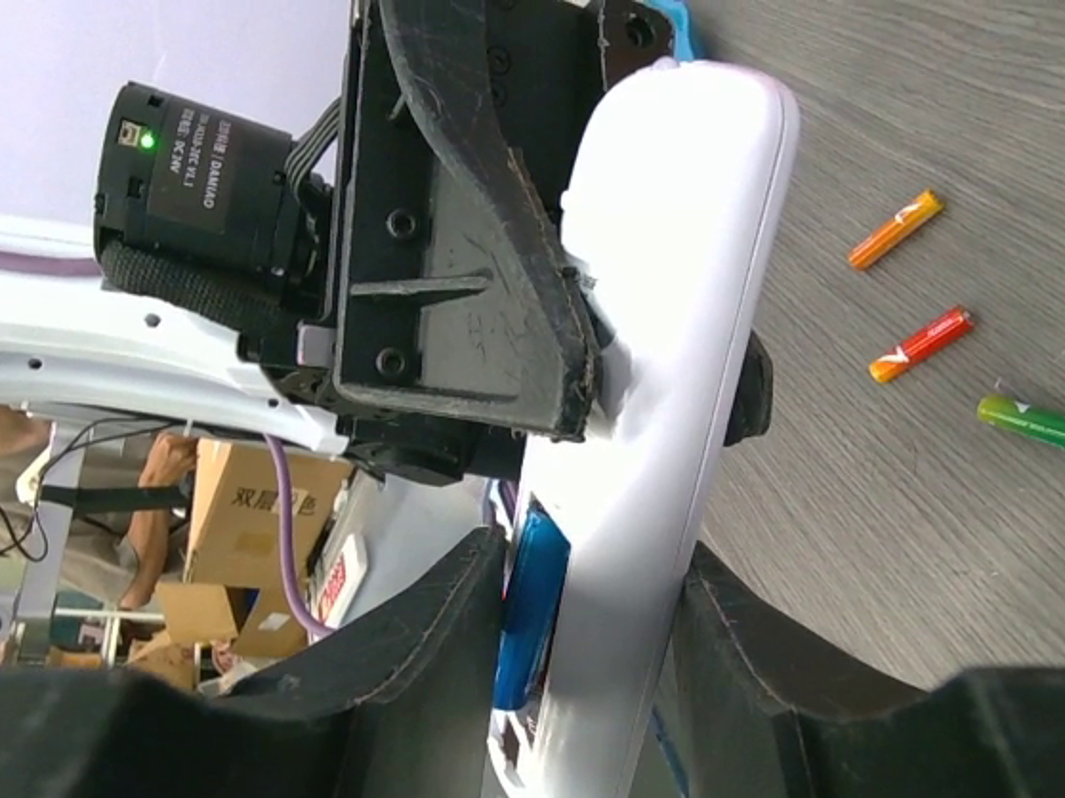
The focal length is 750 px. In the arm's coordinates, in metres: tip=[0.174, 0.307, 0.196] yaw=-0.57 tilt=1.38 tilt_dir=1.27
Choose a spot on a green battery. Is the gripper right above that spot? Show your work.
Green battery: at (1062, 430)
Spot straight below the gripper: (1035, 627)
Error right in the picture ≈ 0.026 m
Error up in the picture ≈ 0.059 m
Picture right, in the arm's axes = (cos(yaw), sin(yaw)) = (cos(-0.57), sin(-0.57)) = (0.842, -0.540)
Picture up, in the arm's axes = (-sin(yaw), cos(yaw)) = (0.540, 0.842)
Move = error right · picture right + error up · picture up = 0.026 · (0.842, -0.540) + 0.059 · (0.540, 0.842) = (0.054, 0.036) m
New position = tip + move = (0.174, 0.307) + (0.054, 0.036) = (0.228, 0.343) m
Distance to move = √(0.054² + 0.036²) = 0.065 m
Lined up (within 0.02 m)? 0.065 ≥ 0.02, so no
